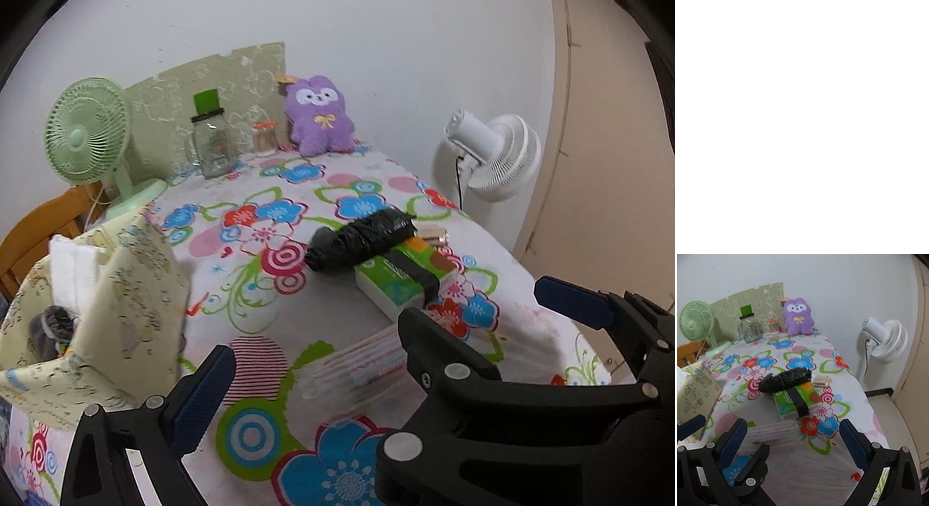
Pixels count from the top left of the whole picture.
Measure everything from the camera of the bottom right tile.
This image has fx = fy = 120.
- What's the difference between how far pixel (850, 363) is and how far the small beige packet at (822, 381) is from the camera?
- 59.8 cm
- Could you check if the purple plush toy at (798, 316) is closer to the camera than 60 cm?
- yes
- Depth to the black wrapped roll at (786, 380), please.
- 22.7 cm
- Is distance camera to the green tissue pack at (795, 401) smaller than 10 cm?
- no
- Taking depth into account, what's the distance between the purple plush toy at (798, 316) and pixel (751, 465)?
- 55.5 cm
